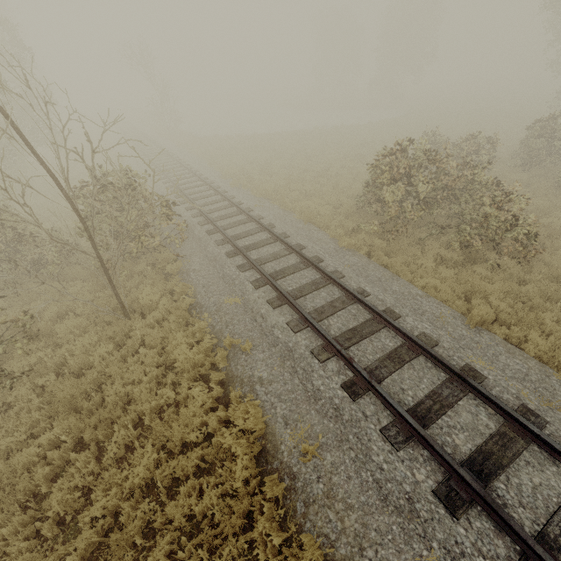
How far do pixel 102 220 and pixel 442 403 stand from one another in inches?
407

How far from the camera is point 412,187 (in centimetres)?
1051

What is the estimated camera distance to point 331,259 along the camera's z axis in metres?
9.30

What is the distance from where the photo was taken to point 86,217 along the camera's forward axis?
29.0ft

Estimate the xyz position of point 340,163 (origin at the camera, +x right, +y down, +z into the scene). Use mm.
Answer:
(4071, -7933, 19016)

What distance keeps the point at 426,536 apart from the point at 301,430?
2162 millimetres

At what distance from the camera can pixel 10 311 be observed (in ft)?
28.7

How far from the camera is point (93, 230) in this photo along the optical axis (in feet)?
21.7

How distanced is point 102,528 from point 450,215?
13.2 meters

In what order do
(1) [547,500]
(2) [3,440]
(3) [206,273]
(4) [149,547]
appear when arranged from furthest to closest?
(3) [206,273]
(2) [3,440]
(4) [149,547]
(1) [547,500]

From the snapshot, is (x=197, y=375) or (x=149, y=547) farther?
(x=197, y=375)

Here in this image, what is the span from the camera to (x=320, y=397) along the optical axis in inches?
220

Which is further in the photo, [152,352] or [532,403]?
[152,352]

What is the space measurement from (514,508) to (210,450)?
15.7 ft

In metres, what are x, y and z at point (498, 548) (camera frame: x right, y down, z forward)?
(2.85, 3.51, 3.67)

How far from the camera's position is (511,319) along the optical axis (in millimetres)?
7277

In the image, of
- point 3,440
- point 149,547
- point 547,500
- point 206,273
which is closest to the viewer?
point 547,500

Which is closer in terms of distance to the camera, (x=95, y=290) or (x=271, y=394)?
(x=271, y=394)

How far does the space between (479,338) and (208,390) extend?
628cm

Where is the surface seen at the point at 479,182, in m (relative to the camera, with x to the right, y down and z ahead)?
(6.82, -3.34, 9.59)
